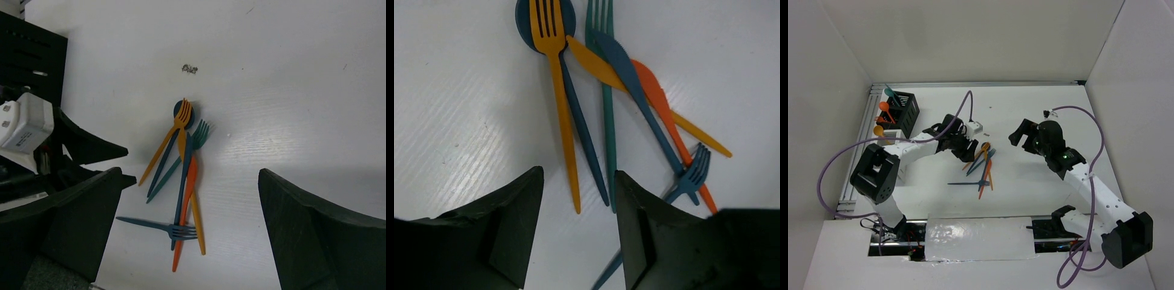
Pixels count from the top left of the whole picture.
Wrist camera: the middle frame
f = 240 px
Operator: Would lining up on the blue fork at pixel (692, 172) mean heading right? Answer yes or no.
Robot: Yes
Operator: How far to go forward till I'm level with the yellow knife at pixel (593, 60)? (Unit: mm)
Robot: Around 76 millimeters forward.
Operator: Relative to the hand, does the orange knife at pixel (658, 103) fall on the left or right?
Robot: Right.
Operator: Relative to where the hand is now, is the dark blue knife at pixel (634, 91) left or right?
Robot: Right.
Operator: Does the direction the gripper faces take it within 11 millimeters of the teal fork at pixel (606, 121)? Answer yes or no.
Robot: No
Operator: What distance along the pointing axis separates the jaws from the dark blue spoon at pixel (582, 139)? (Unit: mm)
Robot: 44 millimeters ahead.
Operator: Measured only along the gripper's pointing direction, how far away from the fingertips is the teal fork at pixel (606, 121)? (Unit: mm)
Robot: Roughly 56 millimeters ahead of the tips.
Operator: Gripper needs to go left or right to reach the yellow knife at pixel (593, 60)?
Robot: The yellow knife at pixel (593, 60)? right.
